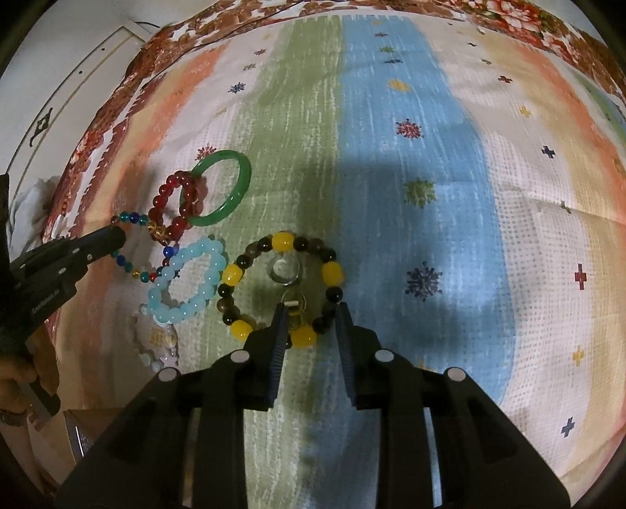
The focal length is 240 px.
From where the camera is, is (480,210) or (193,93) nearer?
(480,210)

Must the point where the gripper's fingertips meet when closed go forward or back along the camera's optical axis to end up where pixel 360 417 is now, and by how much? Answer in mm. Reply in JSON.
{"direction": "back", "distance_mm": 18}

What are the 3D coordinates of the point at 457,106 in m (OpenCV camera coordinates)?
(0.133, -0.134, 0.160)

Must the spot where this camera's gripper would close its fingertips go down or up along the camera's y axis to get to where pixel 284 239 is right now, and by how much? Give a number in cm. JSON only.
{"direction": "up", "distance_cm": 4.5}

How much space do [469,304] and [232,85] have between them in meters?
0.346

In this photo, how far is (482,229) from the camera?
126 mm

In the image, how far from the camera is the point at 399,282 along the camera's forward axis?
0.133 metres

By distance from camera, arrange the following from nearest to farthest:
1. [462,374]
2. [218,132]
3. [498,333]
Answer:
1. [462,374]
2. [498,333]
3. [218,132]

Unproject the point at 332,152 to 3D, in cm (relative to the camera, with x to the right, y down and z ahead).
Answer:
(1.5, -7.7, 17.2)

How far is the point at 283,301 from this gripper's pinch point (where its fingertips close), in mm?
26

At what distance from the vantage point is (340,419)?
4.46 inches

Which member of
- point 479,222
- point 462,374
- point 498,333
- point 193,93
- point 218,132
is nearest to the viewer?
point 462,374

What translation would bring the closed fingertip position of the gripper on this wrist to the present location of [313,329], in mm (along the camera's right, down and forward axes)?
(-1, 7, 4)

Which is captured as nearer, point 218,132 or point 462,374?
point 462,374

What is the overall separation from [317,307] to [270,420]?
0.079 metres

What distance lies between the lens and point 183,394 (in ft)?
0.204

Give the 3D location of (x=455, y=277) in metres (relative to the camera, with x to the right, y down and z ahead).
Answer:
(0.084, 0.014, 0.124)

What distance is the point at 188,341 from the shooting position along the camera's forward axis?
150 millimetres

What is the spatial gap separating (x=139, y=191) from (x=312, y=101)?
216 mm

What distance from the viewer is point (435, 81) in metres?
0.176

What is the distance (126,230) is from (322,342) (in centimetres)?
23.8

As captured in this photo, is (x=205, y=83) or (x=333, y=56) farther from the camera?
(x=205, y=83)

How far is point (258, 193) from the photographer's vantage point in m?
0.176

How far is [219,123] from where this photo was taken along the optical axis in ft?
0.723

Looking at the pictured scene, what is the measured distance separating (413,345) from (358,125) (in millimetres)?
166

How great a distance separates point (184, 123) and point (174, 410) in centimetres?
30.9

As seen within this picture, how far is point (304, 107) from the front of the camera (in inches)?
7.77
